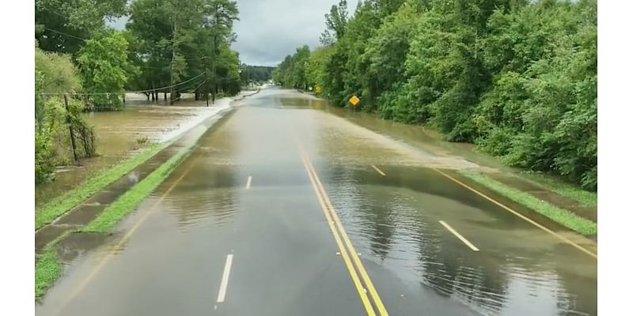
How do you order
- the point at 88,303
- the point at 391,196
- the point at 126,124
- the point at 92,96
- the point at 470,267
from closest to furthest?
1. the point at 88,303
2. the point at 470,267
3. the point at 391,196
4. the point at 126,124
5. the point at 92,96

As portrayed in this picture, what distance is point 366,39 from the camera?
69188 millimetres

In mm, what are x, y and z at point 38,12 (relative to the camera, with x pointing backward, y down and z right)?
(-62844, -15925, -30339)

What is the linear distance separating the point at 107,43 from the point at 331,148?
51.5m

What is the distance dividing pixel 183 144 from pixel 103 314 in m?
23.9

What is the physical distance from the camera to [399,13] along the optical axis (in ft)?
195

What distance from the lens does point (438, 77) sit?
34750 millimetres

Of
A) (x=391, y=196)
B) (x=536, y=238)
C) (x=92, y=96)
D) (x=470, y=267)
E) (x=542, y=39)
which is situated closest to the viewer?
(x=470, y=267)

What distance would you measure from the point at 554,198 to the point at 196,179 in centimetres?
1134

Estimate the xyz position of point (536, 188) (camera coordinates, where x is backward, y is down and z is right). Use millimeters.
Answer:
(-18672, 987, 7142)

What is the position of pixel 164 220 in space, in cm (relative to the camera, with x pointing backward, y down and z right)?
(-1350, 147, -355)

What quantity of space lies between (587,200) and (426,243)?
7344 millimetres

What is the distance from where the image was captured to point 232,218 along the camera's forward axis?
45.1 ft

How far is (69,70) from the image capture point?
4850 cm

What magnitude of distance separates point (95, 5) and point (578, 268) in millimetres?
73375

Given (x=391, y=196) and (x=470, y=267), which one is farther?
(x=391, y=196)

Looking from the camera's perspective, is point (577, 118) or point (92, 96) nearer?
point (577, 118)

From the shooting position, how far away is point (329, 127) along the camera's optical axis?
44.0m

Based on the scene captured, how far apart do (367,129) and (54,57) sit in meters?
28.3

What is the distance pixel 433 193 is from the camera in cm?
1742

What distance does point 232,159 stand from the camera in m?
25.0

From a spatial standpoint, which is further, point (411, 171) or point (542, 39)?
point (542, 39)

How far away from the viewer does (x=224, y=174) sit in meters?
20.8
